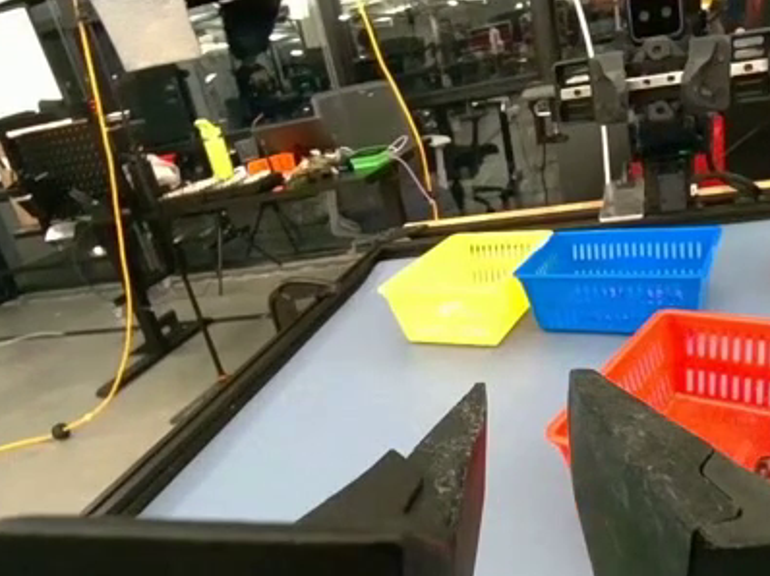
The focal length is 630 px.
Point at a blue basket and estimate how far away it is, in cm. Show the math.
Position in the image: (608, 277)
Edge pixels: (523, 283), (707, 279)
Size in pixels = sqrt((707 - 523)^2 + (283 - 279)^2) = 184 px
True size: about 14.0 cm
Depth = focal length * true size / size in pixels = 630 * 14.0 / 184 = 47.9 cm
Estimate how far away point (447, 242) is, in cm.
65.1
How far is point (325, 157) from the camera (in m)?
2.273
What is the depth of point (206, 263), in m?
4.024
